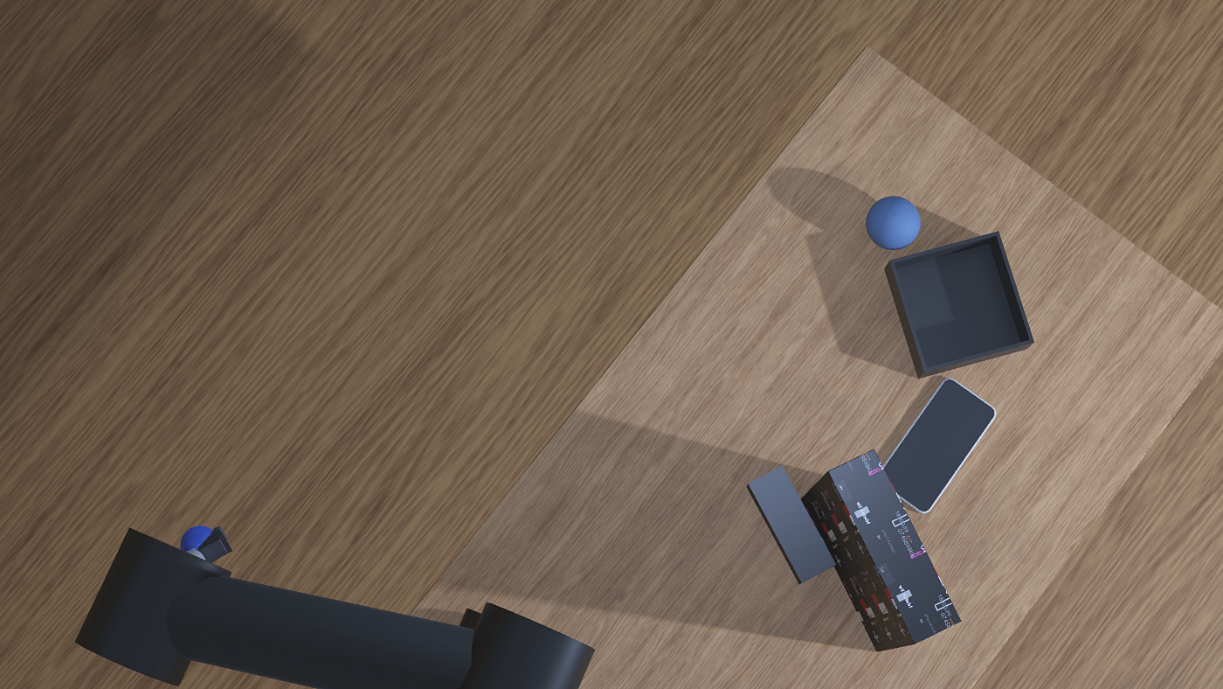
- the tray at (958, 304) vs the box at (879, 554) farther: tray
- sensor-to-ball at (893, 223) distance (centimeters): 236
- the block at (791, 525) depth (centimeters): 232
